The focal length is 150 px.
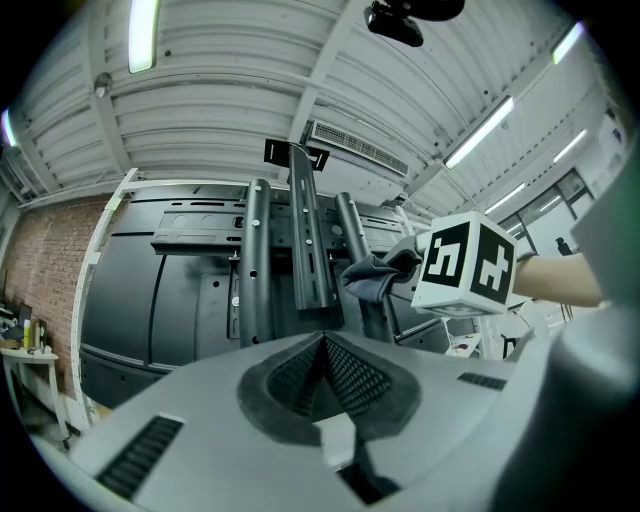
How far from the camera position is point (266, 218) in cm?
26.6

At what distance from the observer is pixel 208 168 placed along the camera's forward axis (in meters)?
1.393

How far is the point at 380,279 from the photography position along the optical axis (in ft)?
0.700

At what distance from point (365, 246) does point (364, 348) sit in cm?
25.1

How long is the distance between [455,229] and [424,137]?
2.246 metres

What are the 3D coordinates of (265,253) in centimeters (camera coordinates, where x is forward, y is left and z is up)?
(23.4, 8.7, 0.5)

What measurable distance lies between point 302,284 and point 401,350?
214 mm

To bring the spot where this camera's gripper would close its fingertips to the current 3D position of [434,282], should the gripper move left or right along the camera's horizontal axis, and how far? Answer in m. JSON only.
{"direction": "right", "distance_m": 0.090}

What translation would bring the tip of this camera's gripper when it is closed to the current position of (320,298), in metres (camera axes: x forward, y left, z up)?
(0.162, 0.007, -0.024)

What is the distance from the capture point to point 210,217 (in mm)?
273

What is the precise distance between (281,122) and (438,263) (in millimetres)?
1757

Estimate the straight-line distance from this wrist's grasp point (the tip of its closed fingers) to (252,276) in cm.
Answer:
14.9

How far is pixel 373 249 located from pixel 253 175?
1.855 m

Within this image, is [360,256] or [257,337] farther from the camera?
[360,256]

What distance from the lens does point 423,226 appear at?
132.2 centimetres

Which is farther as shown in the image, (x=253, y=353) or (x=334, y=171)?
(x=334, y=171)

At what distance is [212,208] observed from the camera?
283 millimetres

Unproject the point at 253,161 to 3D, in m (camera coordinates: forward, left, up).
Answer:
(1.481, 0.759, 1.089)

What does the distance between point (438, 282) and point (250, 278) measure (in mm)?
220

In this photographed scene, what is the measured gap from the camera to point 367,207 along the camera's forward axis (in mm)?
667

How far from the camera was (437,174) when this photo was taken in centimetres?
166.5

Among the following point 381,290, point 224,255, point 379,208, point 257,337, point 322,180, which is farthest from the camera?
point 322,180

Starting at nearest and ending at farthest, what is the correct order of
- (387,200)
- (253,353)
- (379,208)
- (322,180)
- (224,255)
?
(253,353) < (224,255) < (379,208) < (322,180) < (387,200)

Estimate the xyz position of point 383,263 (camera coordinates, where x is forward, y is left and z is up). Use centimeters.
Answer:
(22.3, -9.8, -1.1)

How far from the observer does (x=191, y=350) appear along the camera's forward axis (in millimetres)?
210

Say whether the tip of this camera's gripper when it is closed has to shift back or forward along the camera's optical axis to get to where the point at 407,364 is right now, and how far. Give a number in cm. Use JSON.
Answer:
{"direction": "back", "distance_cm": 5.1}

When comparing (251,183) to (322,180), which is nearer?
(251,183)
